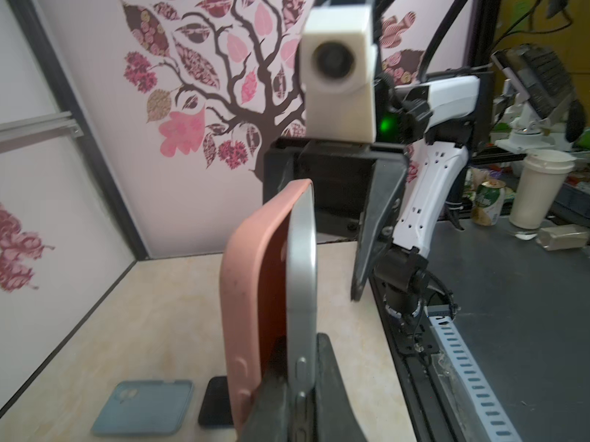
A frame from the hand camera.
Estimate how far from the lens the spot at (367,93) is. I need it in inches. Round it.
6 in

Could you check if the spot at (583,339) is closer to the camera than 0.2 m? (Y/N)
N

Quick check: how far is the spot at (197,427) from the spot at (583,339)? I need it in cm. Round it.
65 cm

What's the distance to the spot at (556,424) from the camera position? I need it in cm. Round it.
34 cm

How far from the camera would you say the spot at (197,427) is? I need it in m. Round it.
0.40 m

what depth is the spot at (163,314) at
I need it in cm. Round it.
61 cm

